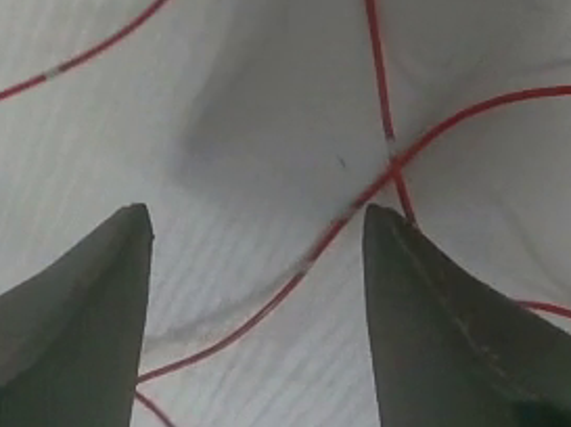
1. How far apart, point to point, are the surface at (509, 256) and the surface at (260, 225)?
I get 1.9 in.
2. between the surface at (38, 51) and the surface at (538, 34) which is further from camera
The surface at (38, 51).
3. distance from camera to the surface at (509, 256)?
That's 6.1 in.
